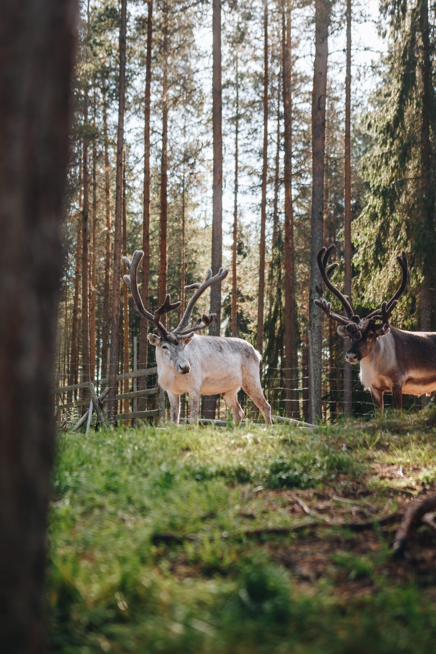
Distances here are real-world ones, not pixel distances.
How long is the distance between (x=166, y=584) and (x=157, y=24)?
19120mm

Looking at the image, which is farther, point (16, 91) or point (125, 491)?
point (125, 491)

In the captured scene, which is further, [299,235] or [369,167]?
[299,235]

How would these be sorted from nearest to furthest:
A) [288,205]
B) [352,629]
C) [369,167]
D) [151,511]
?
[352,629], [151,511], [369,167], [288,205]

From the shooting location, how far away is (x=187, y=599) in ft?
7.67

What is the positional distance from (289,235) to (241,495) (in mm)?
17287

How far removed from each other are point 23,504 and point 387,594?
5.12ft

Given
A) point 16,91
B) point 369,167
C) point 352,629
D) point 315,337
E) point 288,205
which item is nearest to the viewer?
point 16,91

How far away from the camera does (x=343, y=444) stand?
5.89 meters

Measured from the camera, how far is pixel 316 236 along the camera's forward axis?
1374cm

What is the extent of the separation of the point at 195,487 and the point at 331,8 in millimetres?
13824

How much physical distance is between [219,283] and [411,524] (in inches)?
480

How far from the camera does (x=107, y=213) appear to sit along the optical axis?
26.5m

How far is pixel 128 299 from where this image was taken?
29.5m

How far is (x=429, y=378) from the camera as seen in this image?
1042cm

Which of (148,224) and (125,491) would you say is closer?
(125,491)

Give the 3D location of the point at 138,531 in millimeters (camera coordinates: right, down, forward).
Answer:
(-412, 1054, 3042)

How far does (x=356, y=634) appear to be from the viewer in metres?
2.03

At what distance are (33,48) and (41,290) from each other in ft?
2.28

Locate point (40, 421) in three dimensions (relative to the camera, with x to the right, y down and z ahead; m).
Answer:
(-0.52, 0.28, 1.75)

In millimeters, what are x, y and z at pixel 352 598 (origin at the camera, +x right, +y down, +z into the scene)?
(547, 1107, 2407)

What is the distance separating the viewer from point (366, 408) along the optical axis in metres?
19.0

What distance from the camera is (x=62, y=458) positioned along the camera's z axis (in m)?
4.84
